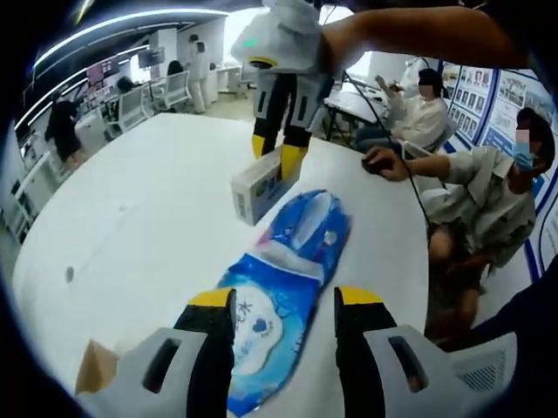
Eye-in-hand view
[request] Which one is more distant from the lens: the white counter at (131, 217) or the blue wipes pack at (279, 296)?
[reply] the white counter
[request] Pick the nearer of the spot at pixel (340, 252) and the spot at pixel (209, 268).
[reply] the spot at pixel (209, 268)
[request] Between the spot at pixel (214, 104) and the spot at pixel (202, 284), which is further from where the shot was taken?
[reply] the spot at pixel (214, 104)
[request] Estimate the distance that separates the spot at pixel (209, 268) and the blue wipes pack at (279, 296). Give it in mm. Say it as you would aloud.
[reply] one hundred eleven millimetres
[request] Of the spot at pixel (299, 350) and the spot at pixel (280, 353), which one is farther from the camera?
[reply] the spot at pixel (299, 350)
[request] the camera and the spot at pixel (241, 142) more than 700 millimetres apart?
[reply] nope
